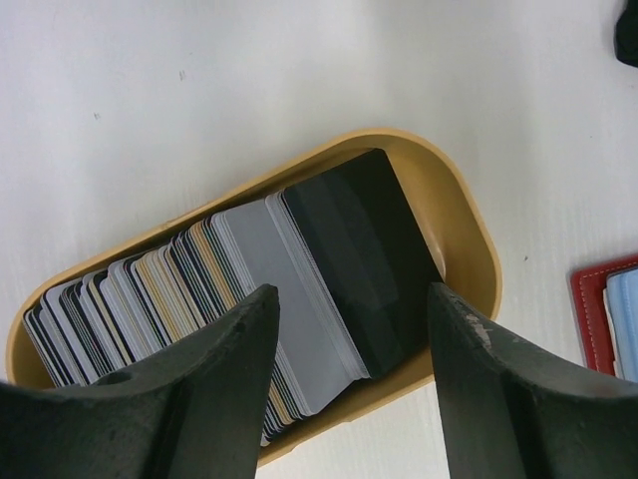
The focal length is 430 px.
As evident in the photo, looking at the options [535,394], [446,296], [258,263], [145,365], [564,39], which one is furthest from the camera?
[564,39]

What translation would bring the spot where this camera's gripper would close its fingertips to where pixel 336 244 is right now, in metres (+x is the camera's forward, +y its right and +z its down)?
(0.022, -0.005, -0.017)

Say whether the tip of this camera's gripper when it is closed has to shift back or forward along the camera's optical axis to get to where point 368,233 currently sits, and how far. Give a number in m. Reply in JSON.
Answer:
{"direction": "forward", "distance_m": 0.026}

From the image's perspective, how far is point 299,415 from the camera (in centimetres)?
16.5

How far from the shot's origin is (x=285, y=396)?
0.16 meters

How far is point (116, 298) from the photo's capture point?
16.3cm

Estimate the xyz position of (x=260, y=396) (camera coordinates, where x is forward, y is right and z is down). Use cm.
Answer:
(11.8, -1.6, 4.3)

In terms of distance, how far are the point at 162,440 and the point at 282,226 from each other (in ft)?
0.36

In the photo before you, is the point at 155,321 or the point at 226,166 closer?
the point at 155,321

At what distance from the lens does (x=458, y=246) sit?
18.8 centimetres

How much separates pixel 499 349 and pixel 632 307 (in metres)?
0.16

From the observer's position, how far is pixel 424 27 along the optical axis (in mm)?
198

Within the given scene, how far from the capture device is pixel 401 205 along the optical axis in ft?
0.60

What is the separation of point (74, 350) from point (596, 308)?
0.23 metres

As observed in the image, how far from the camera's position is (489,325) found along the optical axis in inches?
3.95

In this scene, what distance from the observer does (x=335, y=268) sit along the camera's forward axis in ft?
0.56

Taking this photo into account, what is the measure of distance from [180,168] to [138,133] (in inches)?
0.97

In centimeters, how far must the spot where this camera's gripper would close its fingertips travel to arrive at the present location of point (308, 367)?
3.6

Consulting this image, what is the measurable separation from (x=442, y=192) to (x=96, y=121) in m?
0.16

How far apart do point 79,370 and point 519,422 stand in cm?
15.9

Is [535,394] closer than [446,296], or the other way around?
[535,394]

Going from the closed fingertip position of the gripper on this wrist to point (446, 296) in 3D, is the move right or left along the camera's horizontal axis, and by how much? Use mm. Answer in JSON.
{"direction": "right", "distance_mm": 26}

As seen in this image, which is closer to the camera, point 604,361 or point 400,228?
point 400,228

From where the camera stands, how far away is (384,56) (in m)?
0.20

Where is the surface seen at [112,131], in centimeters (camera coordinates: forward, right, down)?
(20.6, -9.4, -5.0)

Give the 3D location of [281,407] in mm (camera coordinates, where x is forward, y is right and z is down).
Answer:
(164, -14, 63)

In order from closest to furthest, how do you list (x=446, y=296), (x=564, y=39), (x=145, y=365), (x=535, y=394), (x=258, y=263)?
(x=535, y=394)
(x=145, y=365)
(x=446, y=296)
(x=258, y=263)
(x=564, y=39)
